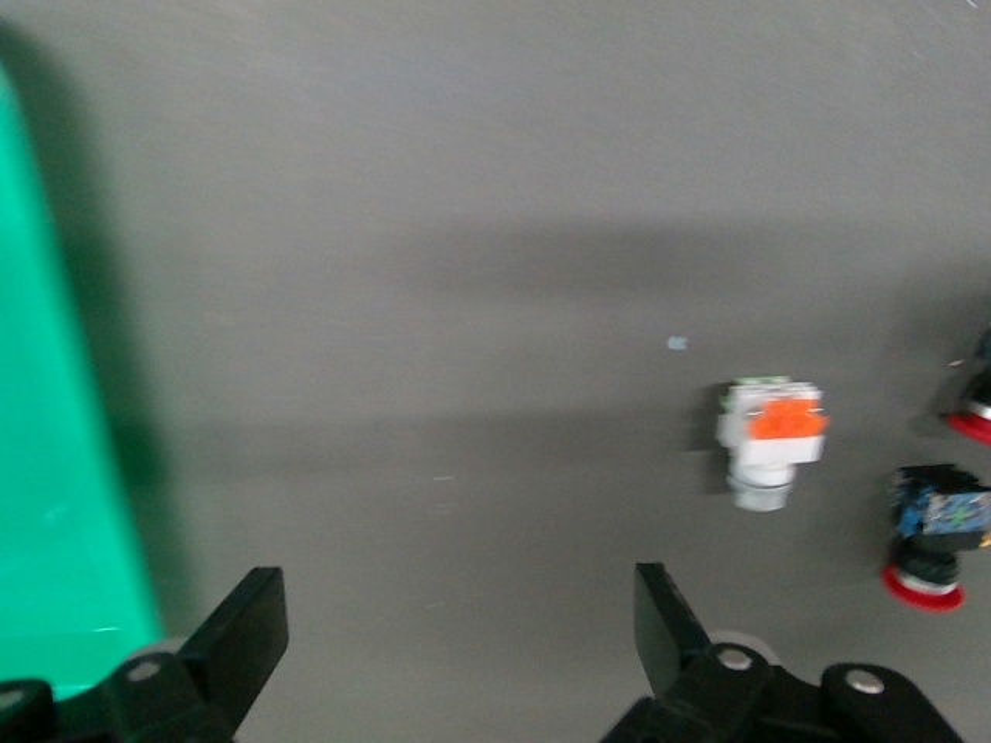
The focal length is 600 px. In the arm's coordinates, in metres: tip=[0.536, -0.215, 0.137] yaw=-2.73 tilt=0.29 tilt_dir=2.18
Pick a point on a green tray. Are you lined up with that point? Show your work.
Green tray: pixel (54, 513)
Where the gripper would land: (461, 401)
Gap right in the image ~ -0.208 m
Gap up in the image ~ -0.052 m
Image right, in the arm's axes = (cos(yaw), sin(yaw)) = (cos(-2.73), sin(-2.73)) = (-0.916, -0.400)
Image up, in the arm's axes = (-sin(yaw), cos(yaw)) = (0.400, -0.916)
Move = gap right * image right + gap up * image up = -0.208 * (-0.916, -0.400) + (-0.052) * (0.400, -0.916) = (0.170, 0.131) m
New position = tip + move = (0.536, -0.215) + (0.170, 0.131) = (0.706, -0.084) m
Distance to move = sqrt(0.170**2 + 0.131**2) = 0.215 m
Lined up (within 0.02 m)? 0.215 >= 0.02, so no
